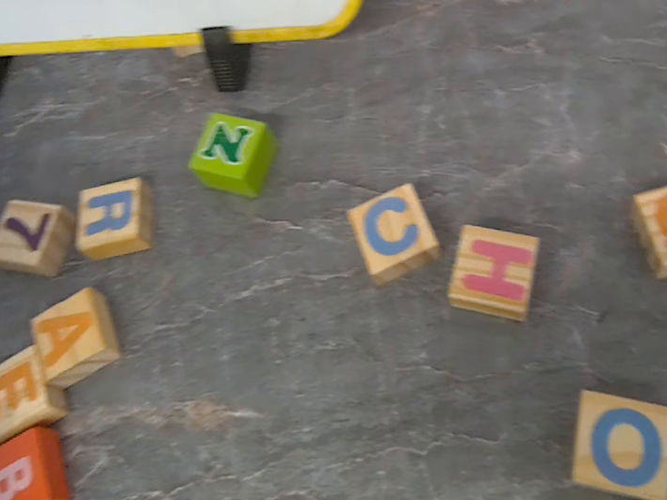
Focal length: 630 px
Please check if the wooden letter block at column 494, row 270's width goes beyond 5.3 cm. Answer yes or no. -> No
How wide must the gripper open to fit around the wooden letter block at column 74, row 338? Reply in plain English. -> The width across the wooden letter block at column 74, row 338 works out to 3.4 cm.
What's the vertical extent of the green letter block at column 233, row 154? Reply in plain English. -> In this pose, the height of the green letter block at column 233, row 154 is 2.0 cm.
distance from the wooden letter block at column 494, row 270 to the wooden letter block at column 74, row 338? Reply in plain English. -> Measured in 3D, the distance from the wooden letter block at column 494, row 270 to the wooden letter block at column 74, row 338 is 17.9 cm.
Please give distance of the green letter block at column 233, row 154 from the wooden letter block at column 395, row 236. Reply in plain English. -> A straight line from the green letter block at column 233, row 154 to the wooden letter block at column 395, row 236 would be 8.4 cm long.
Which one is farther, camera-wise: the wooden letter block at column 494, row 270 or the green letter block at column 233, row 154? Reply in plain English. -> Of the wooden letter block at column 494, row 270 and the green letter block at column 233, row 154, the one with the larger depth is the green letter block.
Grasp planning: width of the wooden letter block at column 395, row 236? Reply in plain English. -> A gripper closing on the wooden letter block at column 395, row 236 needs an opening of about 3.0 cm.
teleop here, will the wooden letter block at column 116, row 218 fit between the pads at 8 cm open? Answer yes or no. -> Yes
